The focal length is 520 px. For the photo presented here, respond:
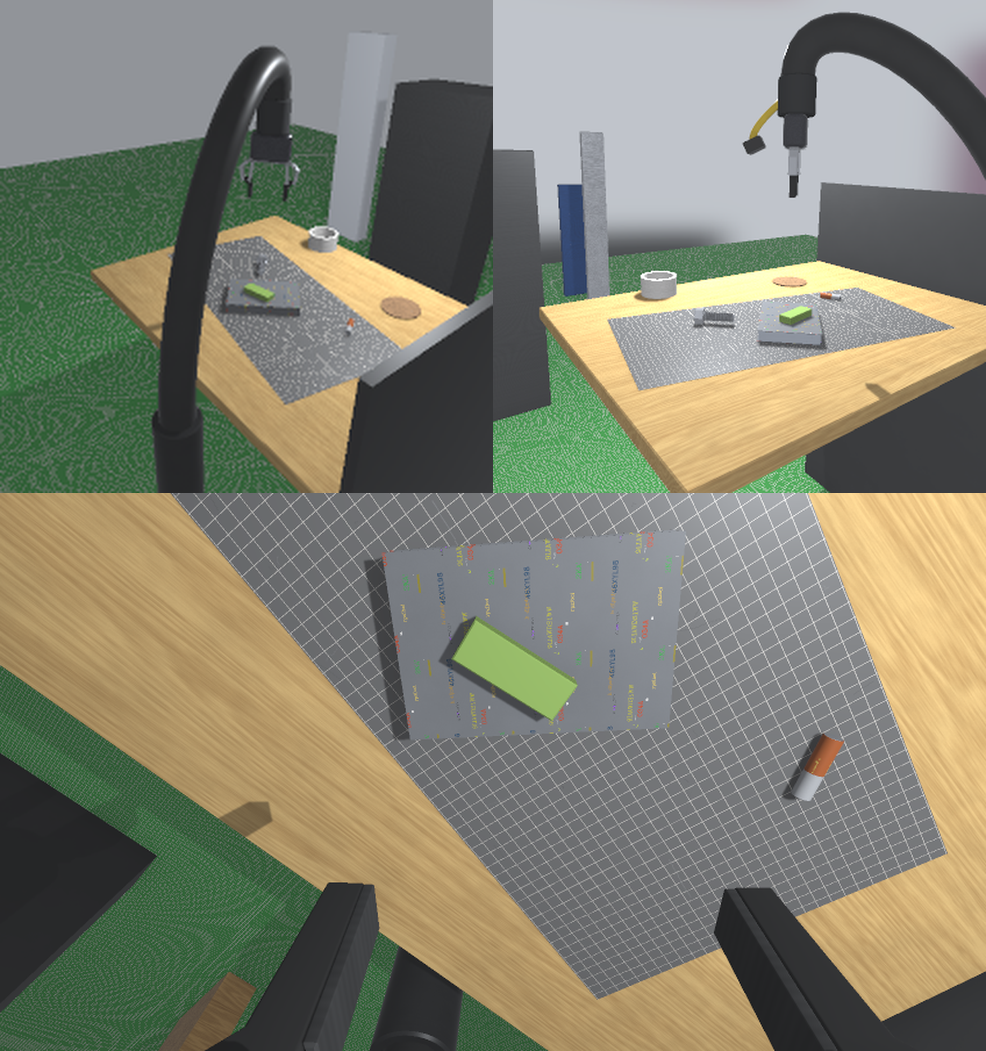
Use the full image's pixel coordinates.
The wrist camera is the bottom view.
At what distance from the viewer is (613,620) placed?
325mm

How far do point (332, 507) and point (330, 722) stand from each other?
5.80 inches

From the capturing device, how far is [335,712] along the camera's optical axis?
387mm

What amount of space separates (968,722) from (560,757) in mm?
289

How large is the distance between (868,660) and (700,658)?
0.11 m

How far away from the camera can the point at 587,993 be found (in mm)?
507

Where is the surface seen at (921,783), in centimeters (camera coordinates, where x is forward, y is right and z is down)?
(39.0, 32.5, 0.8)

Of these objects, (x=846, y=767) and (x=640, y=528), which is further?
(x=846, y=767)

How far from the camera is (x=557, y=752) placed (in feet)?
1.29

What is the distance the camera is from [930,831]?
16.06 inches

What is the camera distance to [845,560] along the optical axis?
325 millimetres

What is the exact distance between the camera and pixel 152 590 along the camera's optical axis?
35.3 cm

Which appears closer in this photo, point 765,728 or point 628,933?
point 765,728

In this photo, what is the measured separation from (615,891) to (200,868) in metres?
1.49

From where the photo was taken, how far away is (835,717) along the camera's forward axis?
0.37 metres

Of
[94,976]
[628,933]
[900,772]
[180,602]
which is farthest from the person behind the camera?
[94,976]

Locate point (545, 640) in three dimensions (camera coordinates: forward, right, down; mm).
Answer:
(332, 34, -85)
